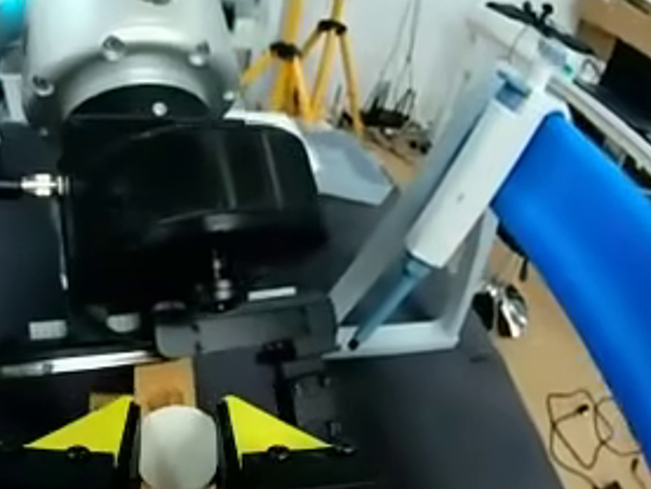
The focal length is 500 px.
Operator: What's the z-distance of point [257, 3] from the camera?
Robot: approx. 2.11 m
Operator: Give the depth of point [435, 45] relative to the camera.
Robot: approx. 2.63 m
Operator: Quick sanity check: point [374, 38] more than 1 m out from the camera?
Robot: yep
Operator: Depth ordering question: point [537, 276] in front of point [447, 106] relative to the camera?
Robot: yep
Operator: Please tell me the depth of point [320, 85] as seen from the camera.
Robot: approx. 2.05 m
